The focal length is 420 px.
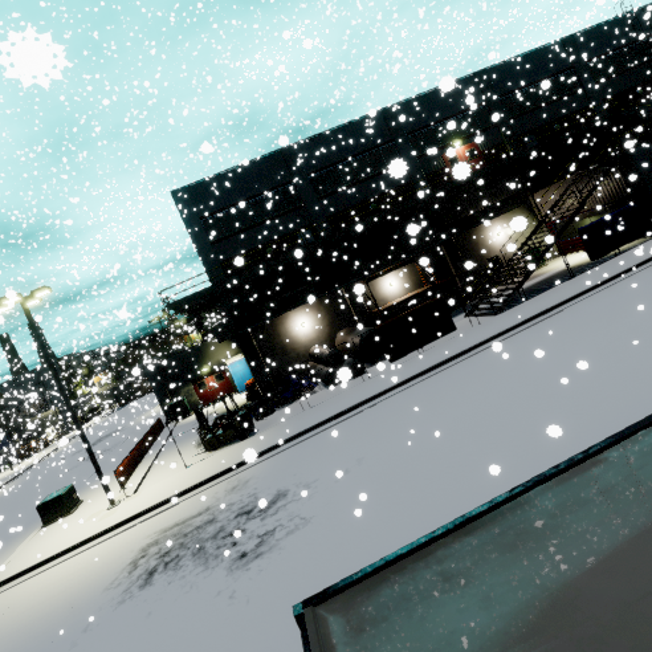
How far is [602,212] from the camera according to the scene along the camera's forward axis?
2846 cm

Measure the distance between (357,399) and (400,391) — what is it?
6.20ft

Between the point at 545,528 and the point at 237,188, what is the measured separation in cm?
2879

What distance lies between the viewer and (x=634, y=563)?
5.91 feet

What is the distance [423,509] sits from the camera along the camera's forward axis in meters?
9.58

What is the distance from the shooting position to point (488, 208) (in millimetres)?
30534

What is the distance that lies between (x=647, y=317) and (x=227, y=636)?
15278 mm

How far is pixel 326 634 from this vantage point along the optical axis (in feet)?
6.72

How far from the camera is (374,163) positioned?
3028cm

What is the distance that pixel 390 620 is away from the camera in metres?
1.98

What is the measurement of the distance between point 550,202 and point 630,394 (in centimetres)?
2490

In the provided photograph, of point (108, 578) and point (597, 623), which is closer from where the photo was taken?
point (597, 623)

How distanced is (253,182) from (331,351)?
13.3 meters

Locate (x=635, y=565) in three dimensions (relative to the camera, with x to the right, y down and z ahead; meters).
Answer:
(1.17, 0.91, 1.79)

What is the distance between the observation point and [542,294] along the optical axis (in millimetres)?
22791

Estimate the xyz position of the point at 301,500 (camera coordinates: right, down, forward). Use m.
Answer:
(-0.76, 4.89, 12.28)

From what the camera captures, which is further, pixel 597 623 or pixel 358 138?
pixel 358 138

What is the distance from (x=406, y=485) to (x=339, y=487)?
6.98 ft

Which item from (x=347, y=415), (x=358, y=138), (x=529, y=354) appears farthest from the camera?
(x=358, y=138)

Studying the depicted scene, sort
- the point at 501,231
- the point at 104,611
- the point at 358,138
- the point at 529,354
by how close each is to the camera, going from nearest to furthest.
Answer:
the point at 104,611
the point at 529,354
the point at 358,138
the point at 501,231

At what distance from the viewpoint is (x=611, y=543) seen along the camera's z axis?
75.9 inches

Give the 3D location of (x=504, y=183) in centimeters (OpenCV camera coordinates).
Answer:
(1310, -1071, 3232)

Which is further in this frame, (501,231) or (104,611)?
(501,231)
